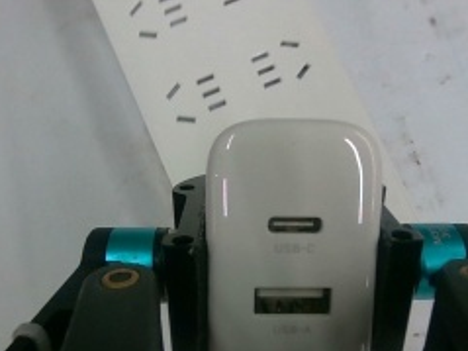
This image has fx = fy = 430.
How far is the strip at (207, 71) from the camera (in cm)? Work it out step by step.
Real span ≈ 8.4 cm
Edge pixels: (134, 92), (324, 38)
Apparent span = √((324 − 134)² + (92 − 38)²) = 198 px
Distance = focal length × real span / apparent span = 430 × 8.4 / 198 = 18.2 cm
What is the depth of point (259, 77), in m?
0.179
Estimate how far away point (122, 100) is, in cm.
20.8
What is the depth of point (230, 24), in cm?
18.3
